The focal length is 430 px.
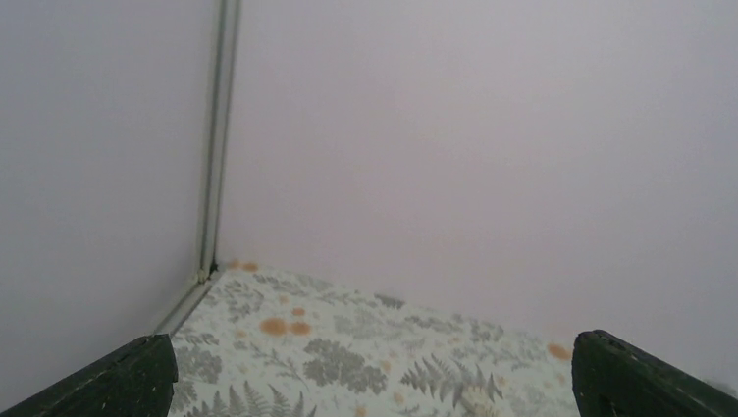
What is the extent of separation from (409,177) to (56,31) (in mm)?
486

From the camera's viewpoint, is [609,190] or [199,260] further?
[199,260]

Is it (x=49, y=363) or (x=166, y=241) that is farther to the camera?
(x=166, y=241)

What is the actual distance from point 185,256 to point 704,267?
0.849 meters

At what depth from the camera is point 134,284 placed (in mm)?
555

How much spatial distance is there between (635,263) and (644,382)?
2.456 ft

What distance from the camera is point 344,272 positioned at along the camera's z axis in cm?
77.7

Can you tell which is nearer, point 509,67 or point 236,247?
point 509,67

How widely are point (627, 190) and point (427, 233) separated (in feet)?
1.036

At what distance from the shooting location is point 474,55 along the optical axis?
0.604 metres

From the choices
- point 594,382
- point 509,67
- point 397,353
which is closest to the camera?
point 594,382

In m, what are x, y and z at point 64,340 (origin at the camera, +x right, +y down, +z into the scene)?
(-0.320, 0.139, 0.439)

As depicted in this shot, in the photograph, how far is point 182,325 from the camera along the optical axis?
2.048ft

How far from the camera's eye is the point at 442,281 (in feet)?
2.493

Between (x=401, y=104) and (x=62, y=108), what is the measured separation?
0.431 m

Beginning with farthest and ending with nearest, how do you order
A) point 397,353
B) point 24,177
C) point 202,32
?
point 397,353, point 202,32, point 24,177

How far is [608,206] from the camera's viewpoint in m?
0.670

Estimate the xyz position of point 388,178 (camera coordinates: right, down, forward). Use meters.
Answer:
(0.031, -0.050, 0.694)

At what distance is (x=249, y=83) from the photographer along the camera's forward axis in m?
0.655

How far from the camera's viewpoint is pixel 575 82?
0.603 m

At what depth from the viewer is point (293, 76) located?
0.643 meters

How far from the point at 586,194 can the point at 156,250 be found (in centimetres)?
64.9

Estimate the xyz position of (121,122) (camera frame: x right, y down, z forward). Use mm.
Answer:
(-264, -92, 444)
